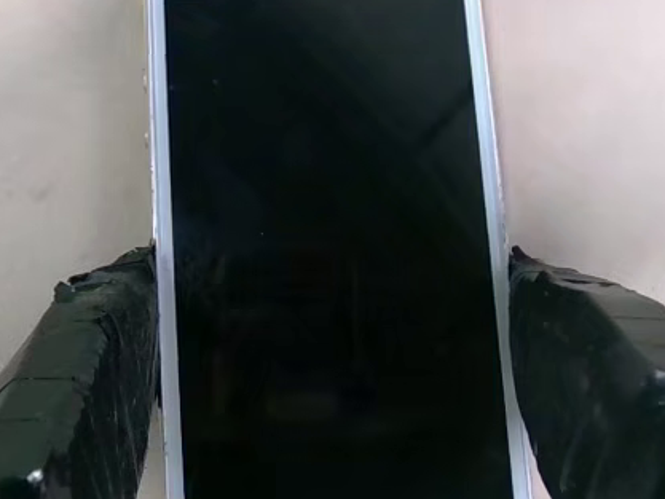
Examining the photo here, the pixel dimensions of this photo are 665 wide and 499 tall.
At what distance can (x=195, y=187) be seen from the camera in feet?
0.32

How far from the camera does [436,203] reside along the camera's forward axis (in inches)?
3.97

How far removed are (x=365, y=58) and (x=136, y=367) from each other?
0.06 m

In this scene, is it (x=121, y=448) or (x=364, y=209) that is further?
(x=364, y=209)

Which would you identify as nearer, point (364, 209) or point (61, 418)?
point (61, 418)

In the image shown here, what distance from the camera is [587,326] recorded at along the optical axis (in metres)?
0.08

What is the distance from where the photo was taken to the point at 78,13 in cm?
10.6

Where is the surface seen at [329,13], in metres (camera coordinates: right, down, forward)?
(-0.001, -0.039, 0.104)

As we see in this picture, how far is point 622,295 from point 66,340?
0.216 ft

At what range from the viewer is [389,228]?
9.9 centimetres

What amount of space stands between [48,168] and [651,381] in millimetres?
91

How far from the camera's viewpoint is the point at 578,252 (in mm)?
111

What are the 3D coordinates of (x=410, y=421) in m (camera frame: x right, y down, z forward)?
(0.011, 0.025, 0.095)

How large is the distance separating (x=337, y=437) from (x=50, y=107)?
7.2cm

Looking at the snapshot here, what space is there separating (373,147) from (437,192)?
12 millimetres

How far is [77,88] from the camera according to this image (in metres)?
0.10

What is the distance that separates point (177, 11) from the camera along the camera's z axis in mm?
101

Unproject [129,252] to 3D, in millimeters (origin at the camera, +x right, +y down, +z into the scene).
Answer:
(-33, 1, 100)

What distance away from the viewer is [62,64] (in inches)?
4.11

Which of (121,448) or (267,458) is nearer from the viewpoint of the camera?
(121,448)

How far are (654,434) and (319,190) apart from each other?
0.180ft
